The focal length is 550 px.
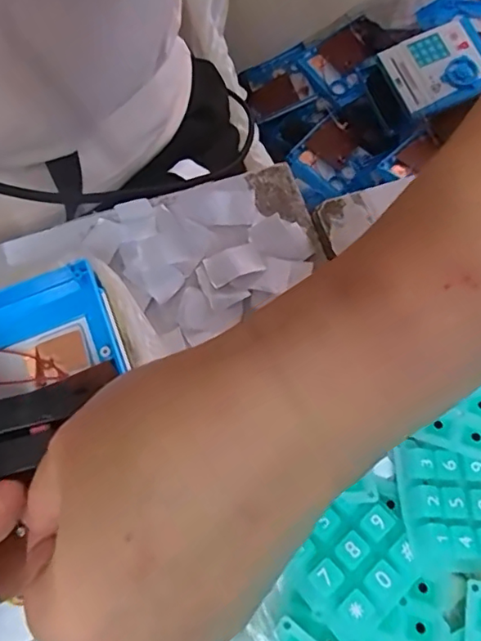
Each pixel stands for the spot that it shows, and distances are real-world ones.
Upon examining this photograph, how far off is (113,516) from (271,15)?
850 millimetres

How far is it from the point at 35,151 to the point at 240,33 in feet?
2.262

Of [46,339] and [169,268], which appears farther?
[169,268]

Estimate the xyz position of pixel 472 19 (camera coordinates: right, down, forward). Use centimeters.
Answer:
(37.7, -49.3, 87.4)

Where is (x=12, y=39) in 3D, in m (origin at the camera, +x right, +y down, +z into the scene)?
(-0.088, -0.108, 0.195)

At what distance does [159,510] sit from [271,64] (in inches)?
39.41

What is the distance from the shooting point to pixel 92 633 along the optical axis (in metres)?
0.140

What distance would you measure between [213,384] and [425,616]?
158 millimetres

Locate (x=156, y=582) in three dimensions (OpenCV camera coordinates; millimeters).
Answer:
(-20, 61, 135)

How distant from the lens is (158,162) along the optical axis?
381mm

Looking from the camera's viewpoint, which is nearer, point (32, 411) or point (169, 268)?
point (32, 411)

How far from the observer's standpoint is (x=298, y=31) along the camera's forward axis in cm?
80.8

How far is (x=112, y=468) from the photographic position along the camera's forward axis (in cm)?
13.7

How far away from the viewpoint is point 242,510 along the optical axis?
13.3 cm

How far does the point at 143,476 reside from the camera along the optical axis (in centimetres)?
13.3

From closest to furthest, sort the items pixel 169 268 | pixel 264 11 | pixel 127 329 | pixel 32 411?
pixel 32 411, pixel 127 329, pixel 169 268, pixel 264 11

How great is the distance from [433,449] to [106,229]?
19.5 centimetres

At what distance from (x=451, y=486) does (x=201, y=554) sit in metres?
0.145

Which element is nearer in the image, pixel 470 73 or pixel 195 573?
pixel 195 573

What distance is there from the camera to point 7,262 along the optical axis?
296mm

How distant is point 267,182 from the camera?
30.9cm

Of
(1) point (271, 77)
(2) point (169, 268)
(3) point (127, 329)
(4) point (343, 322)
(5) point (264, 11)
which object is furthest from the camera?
(1) point (271, 77)

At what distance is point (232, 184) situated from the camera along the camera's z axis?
309 mm
